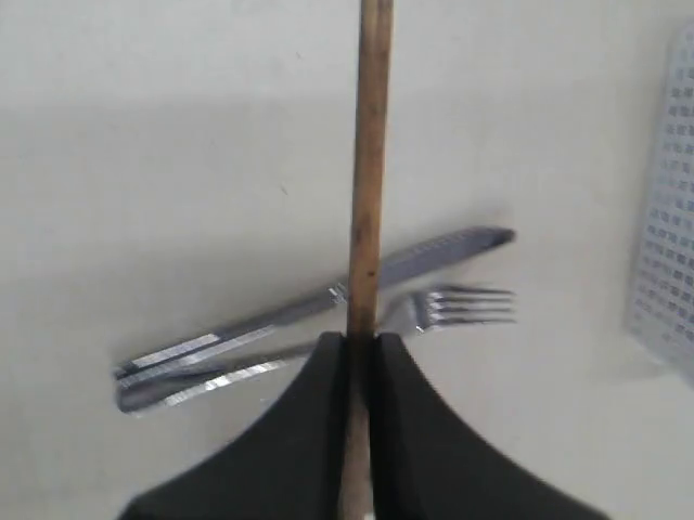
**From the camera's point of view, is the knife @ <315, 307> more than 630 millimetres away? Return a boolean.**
false

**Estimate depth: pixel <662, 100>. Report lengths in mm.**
approximately 292 millimetres

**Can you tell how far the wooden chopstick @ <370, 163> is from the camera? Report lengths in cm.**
approximately 10.6 centimetres

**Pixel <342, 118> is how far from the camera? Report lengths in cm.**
approximately 25.0 centimetres

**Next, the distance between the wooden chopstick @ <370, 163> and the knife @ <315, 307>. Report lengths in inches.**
approximately 7.0 inches

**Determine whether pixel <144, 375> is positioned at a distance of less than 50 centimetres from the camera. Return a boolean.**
true

